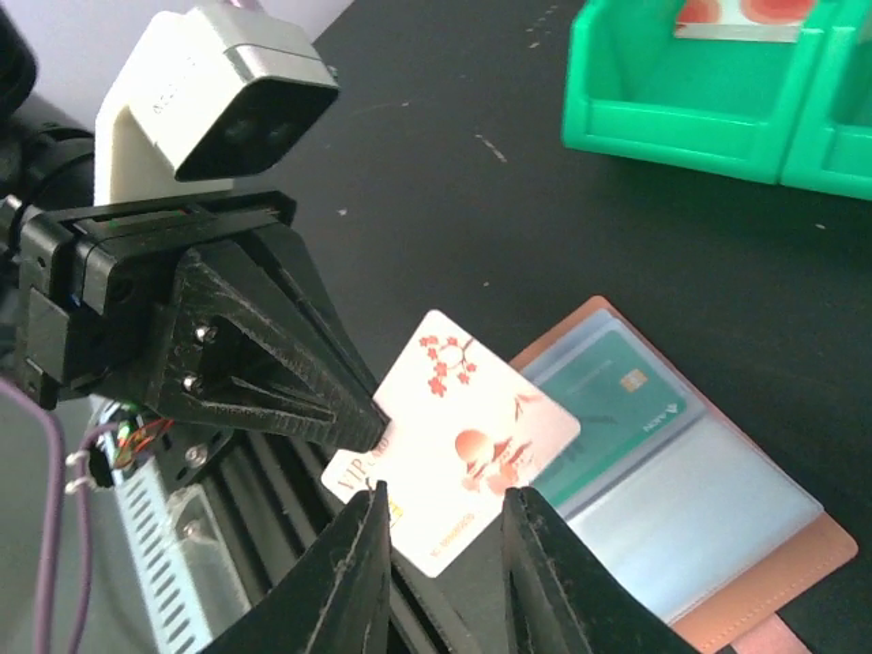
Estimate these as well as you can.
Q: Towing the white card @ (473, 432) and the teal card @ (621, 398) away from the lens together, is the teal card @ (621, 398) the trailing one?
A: no
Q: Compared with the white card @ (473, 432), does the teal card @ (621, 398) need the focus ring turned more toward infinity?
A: yes
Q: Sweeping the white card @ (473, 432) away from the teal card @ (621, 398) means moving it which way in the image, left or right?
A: left
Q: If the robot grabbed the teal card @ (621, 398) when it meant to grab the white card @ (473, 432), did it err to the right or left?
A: right
